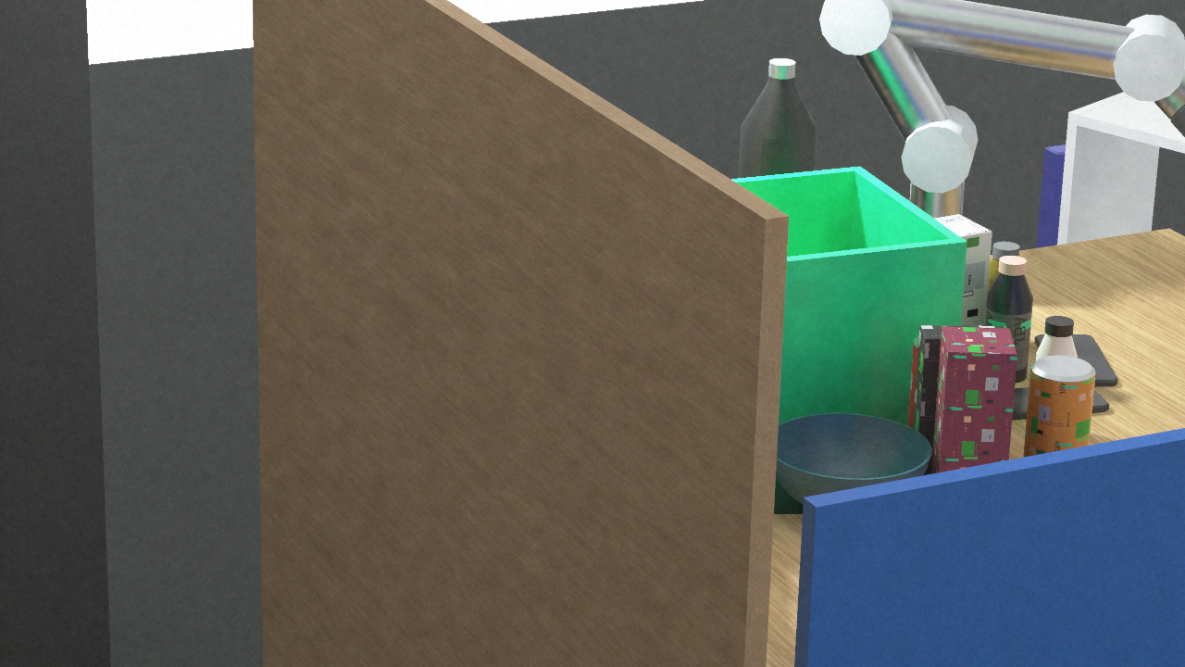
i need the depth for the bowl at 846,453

10.3 ft

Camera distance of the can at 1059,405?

10.2 ft

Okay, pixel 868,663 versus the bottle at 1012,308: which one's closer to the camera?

pixel 868,663

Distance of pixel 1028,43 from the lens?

11.7 ft

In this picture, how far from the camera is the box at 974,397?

9.9 ft

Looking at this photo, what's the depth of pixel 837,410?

10.5 ft

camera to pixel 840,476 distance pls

10.3 ft

